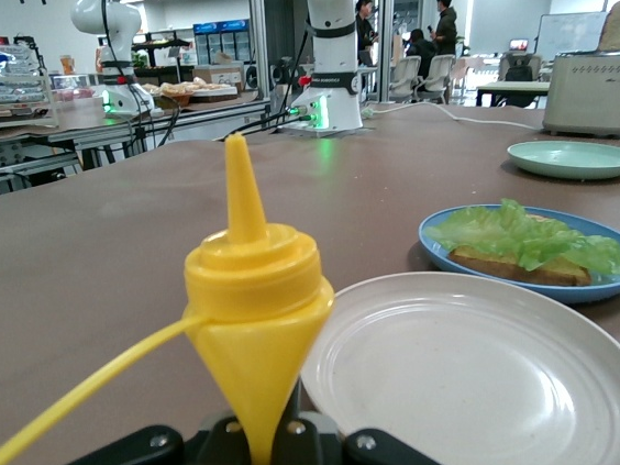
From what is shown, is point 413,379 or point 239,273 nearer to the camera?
point 239,273

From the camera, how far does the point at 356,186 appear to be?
67.7cm

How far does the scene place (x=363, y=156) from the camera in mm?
864

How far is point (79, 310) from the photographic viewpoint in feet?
1.182

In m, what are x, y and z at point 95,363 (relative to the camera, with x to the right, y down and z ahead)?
(-0.152, 0.093, 0.296)

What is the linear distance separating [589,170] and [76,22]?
5.503ft

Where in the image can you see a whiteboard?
(569, 34)

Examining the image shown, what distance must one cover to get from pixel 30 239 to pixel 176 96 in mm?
1604

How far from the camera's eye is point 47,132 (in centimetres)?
136.1

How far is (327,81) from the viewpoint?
1.094 m

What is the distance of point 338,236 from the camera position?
19.39 inches

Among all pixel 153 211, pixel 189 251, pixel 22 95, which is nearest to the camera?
pixel 189 251

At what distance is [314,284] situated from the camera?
0.112m

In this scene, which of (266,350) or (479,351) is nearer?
(266,350)

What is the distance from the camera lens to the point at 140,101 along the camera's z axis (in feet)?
5.396

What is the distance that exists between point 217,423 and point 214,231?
0.409 m

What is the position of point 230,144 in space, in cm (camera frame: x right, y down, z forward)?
(-2.0, -2.2, 10.6)

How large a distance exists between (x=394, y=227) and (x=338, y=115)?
66.2cm
